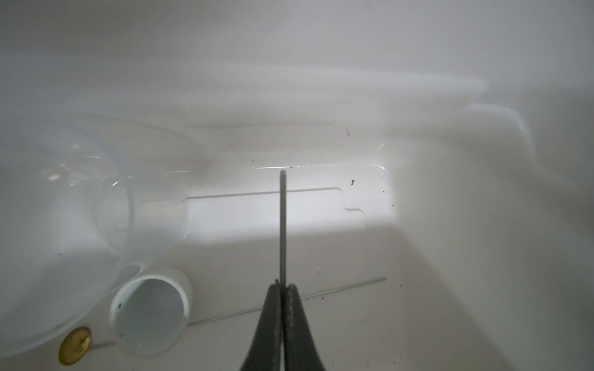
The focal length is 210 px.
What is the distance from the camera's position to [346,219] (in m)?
0.20

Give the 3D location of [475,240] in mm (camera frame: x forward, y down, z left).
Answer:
(137, 38, -126)

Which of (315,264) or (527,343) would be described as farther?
(315,264)

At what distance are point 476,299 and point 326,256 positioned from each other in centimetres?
10.4

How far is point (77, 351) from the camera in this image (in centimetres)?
14.6

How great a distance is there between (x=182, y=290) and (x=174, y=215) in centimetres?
5.4

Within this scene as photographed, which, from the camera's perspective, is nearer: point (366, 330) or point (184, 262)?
point (184, 262)

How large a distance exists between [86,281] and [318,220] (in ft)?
0.60

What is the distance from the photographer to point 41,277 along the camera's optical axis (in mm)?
148

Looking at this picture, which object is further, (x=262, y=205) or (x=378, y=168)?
(x=378, y=168)

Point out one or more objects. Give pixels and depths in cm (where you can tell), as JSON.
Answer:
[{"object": "round flask", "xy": [64, 209], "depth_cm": 15.3}, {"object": "small dish", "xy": [151, 316]}, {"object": "brass-tipped rod", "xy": [337, 291], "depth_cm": 18.7}]

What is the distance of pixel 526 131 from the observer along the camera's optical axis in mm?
96

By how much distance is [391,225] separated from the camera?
20.3cm

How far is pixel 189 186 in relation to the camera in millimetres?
170

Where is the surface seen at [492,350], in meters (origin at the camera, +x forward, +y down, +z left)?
(0.131, 0.101, -0.131)

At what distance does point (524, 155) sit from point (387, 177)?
0.11 m

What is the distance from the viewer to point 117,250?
158mm

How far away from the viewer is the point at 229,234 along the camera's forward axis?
17.3 centimetres
